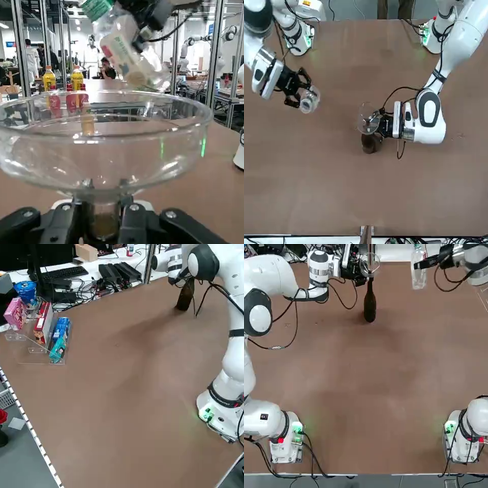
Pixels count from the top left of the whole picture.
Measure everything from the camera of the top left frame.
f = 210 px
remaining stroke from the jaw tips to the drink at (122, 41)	21.0 centimeters
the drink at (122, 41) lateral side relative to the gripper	Right
